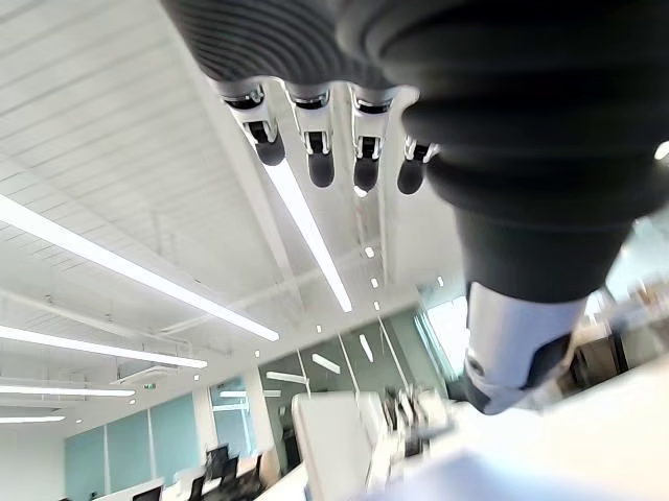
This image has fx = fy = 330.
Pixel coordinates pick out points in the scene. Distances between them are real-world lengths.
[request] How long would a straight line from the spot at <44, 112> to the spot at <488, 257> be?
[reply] Roughly 3.172 m
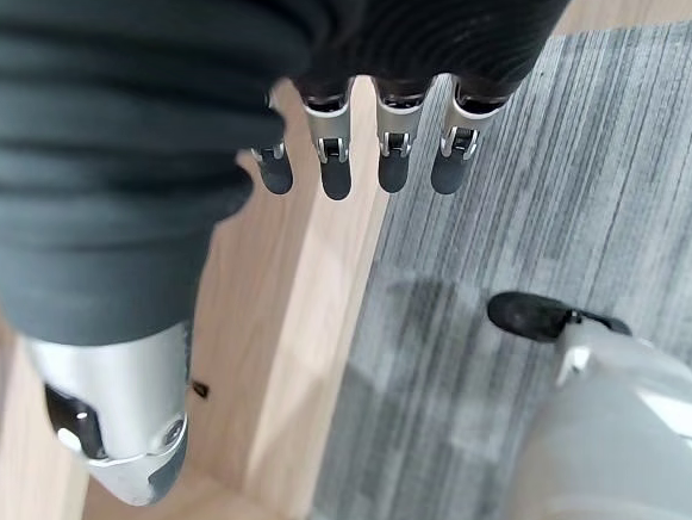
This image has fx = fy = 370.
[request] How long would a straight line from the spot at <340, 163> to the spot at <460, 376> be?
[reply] Roughly 0.553 m
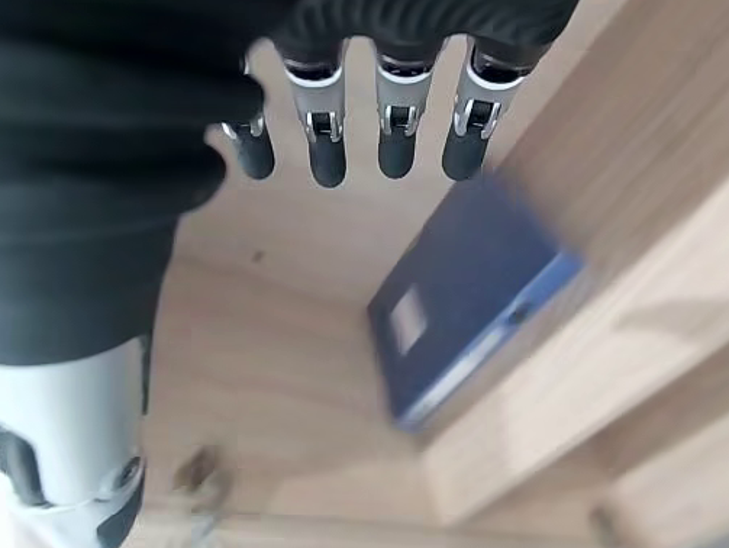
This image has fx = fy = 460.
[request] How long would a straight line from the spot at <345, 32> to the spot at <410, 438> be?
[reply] Roughly 0.526 m
